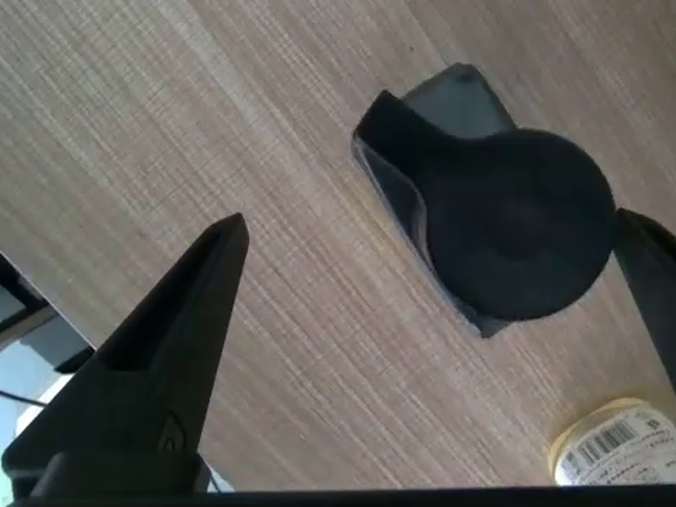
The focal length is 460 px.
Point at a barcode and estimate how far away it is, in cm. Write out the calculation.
Pixel: (618, 434)
Edge pixels: (582, 457), (630, 425)
Size in pixels = √((630 - 582)² + (457 - 425)²) = 58 px
Actual size ≈ 2.7 cm
Distance = focal length × actual size / size in pixels = 460 × 2.7 / 58 = 21.4 cm
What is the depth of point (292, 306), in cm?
20.5
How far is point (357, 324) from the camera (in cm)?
20.9
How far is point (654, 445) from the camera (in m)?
0.198
